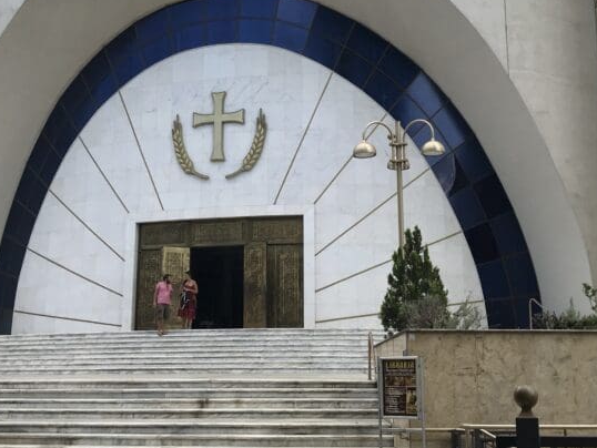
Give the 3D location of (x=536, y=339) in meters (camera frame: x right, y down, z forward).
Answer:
(2.69, 1.30, 10.30)

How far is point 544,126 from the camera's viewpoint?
17068 mm

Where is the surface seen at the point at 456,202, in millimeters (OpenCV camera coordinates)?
(3533, -489, 20217)

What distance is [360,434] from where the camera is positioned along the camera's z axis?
1119 cm

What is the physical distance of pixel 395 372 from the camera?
928 cm

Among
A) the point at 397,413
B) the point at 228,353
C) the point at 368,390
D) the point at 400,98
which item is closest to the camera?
the point at 397,413

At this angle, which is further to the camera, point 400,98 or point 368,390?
point 400,98

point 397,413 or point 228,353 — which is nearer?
point 397,413

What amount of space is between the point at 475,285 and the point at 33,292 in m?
11.2

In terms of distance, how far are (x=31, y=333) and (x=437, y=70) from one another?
12.1 metres

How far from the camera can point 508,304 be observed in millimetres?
19443

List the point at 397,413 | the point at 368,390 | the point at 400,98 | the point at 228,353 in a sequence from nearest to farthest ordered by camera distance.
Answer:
the point at 397,413
the point at 368,390
the point at 228,353
the point at 400,98

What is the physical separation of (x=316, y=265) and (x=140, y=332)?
4.32m

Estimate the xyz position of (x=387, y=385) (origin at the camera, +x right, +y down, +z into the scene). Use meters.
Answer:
(0.91, 1.63, 9.26)

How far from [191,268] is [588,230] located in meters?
10.1

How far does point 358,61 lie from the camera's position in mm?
21296

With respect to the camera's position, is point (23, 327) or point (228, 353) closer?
point (228, 353)

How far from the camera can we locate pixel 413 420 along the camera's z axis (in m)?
9.76

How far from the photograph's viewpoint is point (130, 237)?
22336mm

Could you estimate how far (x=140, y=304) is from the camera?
2198cm

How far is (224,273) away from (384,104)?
21.7 feet

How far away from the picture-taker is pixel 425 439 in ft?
29.9

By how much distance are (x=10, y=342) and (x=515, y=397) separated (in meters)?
16.9
